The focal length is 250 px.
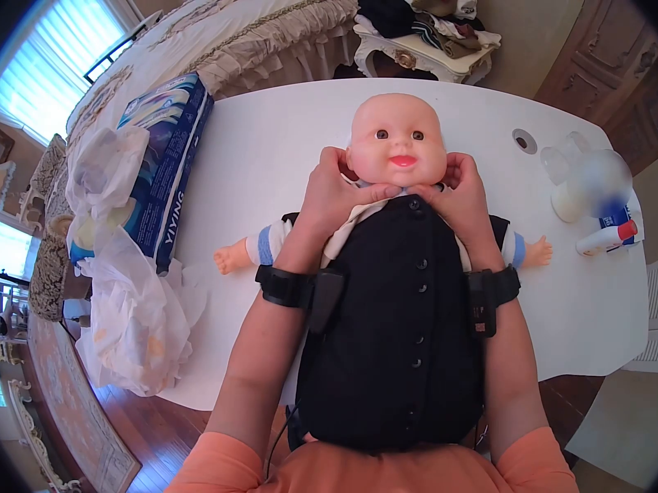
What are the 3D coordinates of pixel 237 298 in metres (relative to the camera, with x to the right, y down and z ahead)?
(-0.127, 0.071, 0.330)

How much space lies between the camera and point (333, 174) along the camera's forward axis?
0.264m

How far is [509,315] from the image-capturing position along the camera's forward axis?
0.212 m

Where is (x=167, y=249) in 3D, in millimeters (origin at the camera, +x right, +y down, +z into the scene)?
(-238, 2, 318)

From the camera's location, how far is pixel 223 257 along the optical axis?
0.312 meters

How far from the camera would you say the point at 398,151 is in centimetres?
21.7

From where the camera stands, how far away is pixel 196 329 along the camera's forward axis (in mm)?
321

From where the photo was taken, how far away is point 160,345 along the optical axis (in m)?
0.245

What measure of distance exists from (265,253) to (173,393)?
281 mm

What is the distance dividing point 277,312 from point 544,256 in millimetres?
363

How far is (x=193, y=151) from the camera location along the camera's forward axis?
1.205 ft

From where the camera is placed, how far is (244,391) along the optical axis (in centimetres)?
21.4

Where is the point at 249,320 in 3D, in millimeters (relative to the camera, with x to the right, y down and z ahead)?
(-87, 79, 257)

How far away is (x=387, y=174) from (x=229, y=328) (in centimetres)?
28.2

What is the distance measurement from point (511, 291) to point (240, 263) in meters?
0.333

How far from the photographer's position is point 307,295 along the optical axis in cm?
25.7
